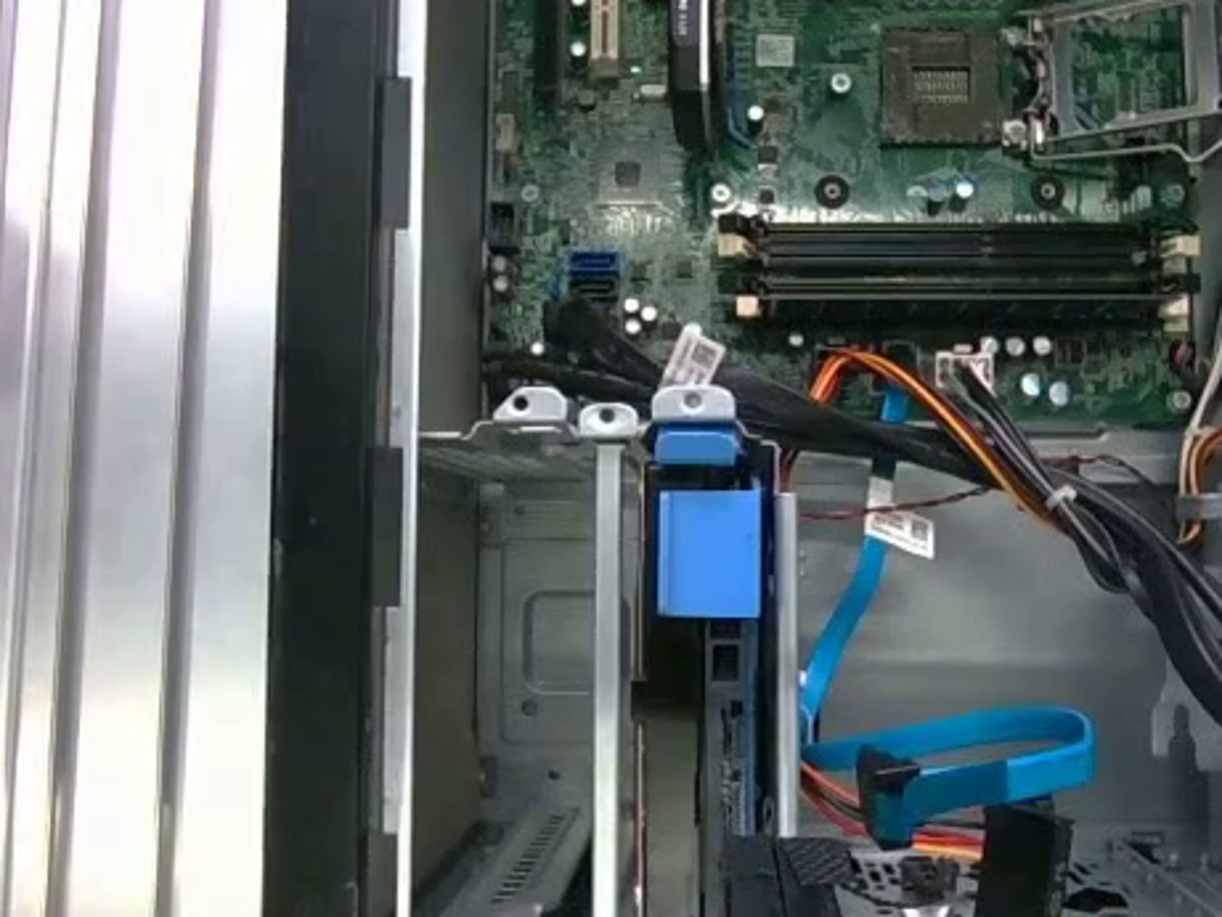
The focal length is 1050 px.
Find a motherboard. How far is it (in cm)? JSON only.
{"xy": [788, 99], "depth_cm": 37.3}
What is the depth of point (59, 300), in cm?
39.5
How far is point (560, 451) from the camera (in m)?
0.26
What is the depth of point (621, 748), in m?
0.22
